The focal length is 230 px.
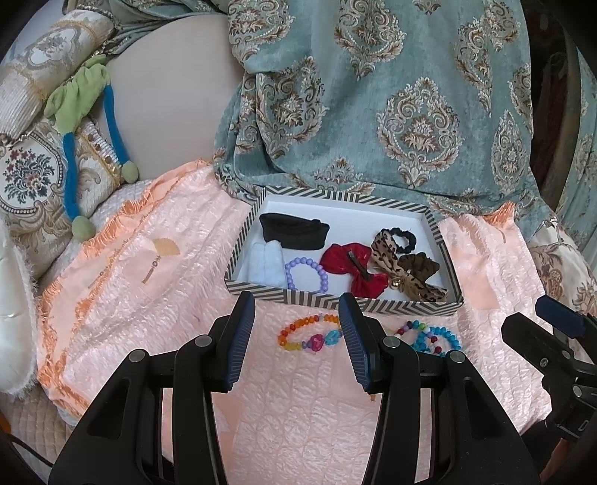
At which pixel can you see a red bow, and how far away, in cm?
(355, 271), 31.7 cm

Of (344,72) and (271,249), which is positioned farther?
(344,72)

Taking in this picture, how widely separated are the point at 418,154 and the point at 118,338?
0.634 m

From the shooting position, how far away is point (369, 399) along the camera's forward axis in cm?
20.0

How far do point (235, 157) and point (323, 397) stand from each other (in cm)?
47.1

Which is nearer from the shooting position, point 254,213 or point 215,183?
point 254,213

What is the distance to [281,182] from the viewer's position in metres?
0.489

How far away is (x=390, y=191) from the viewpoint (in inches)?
18.35

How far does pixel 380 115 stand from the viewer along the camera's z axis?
1.372 ft

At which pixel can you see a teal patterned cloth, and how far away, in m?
(373, 93), 0.404 m

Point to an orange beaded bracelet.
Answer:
(309, 333)

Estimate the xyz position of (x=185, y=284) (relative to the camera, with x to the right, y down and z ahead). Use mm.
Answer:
(-148, 54, 281)

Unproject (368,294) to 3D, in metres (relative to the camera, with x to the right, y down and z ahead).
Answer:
(0.097, 0.066, 0.289)

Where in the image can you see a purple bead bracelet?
(307, 275)

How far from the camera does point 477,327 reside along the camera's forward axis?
0.795 feet

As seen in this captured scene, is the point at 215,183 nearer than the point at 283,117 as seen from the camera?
No

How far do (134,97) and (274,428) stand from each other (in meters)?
0.841

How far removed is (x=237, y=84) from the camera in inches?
17.55

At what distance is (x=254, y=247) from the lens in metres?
0.327

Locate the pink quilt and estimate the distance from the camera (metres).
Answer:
[149,284], 0.310 metres

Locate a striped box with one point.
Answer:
[333,303]

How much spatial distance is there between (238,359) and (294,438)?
177 mm

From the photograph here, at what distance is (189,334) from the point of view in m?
0.243
